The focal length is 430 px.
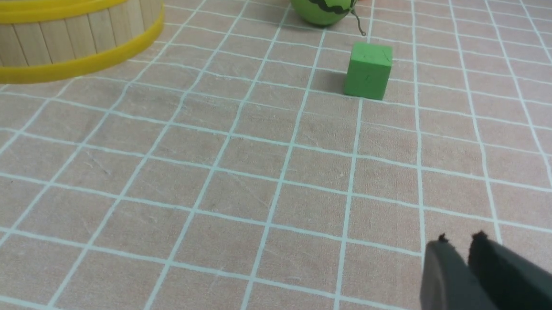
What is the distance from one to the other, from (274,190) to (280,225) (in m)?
0.03

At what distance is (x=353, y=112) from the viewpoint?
0.38m

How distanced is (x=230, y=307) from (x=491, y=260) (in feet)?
0.56

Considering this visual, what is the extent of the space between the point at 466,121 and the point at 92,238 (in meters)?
0.31

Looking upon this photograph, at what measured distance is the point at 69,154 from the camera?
12.69 inches

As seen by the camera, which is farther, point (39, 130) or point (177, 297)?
point (39, 130)

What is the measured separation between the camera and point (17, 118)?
13.80 inches

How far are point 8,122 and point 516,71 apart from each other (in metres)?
0.47

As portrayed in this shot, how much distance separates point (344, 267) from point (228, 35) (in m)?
0.30

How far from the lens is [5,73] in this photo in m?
0.38

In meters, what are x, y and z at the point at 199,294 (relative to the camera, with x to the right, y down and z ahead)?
(-0.043, 0.078, 0.242)

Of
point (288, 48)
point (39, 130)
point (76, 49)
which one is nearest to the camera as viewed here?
point (39, 130)

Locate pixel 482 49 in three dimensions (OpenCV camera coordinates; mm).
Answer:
(226, -115, 473)

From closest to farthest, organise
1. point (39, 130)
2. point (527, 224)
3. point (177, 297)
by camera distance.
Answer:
1. point (177, 297)
2. point (527, 224)
3. point (39, 130)

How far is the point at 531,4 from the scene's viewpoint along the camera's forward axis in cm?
57.7

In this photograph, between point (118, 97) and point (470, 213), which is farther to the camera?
point (118, 97)

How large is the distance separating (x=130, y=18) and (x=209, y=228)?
23.6 cm

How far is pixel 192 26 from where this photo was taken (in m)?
0.48

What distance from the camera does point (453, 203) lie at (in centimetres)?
30.0

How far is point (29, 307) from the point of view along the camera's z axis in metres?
0.23

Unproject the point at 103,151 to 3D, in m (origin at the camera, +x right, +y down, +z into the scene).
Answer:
(-0.127, -0.002, 0.326)

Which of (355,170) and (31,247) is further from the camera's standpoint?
(355,170)

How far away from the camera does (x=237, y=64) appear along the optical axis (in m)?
0.43
